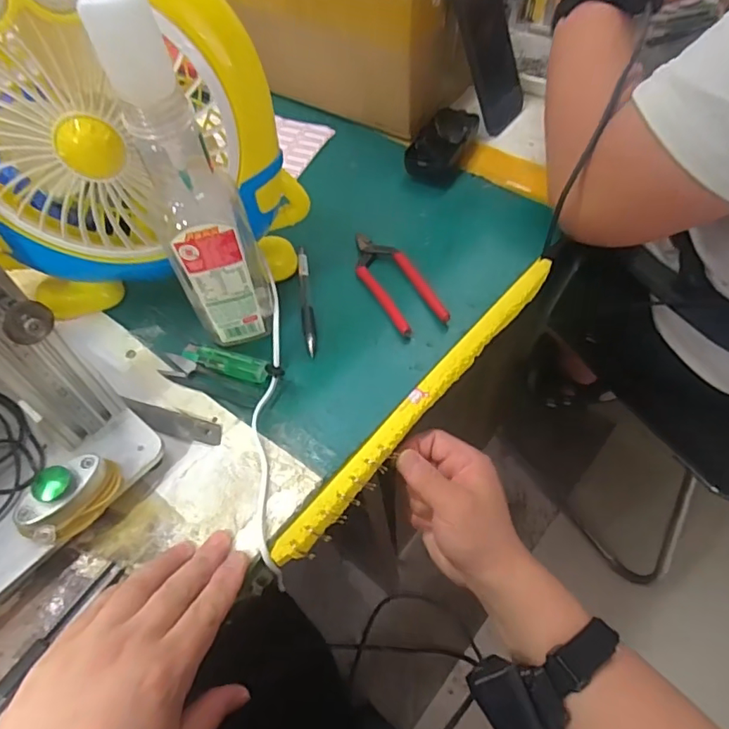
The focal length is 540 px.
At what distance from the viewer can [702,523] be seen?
1.078m

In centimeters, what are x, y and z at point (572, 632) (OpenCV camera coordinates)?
(14.1, 18.1, 35.1)

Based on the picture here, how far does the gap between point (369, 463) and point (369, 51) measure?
1.481 ft

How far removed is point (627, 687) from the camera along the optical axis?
1.081 feet

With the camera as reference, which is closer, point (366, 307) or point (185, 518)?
point (185, 518)

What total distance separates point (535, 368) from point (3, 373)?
1.061m

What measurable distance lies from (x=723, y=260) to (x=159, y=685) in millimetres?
619

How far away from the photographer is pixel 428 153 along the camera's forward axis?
1.865ft

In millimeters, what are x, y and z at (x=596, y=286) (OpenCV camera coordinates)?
(318, -106, 730)

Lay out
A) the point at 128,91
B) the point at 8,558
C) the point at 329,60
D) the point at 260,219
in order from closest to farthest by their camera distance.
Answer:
the point at 128,91
the point at 8,558
the point at 260,219
the point at 329,60

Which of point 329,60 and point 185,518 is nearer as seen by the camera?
point 185,518

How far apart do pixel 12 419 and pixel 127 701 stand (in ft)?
0.785

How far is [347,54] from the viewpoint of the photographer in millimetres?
604

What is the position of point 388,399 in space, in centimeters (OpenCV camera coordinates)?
(1.8, 2.7, 40.4)

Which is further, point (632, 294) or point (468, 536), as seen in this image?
point (632, 294)

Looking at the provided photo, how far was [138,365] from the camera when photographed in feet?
1.494

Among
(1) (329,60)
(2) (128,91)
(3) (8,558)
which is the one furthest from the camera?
(1) (329,60)

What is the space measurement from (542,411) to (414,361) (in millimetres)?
868

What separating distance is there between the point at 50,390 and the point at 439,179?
1.379ft

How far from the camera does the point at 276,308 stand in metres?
0.455

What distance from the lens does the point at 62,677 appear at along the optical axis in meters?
0.265

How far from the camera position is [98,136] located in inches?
14.34

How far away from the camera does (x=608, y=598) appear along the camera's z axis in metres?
0.964
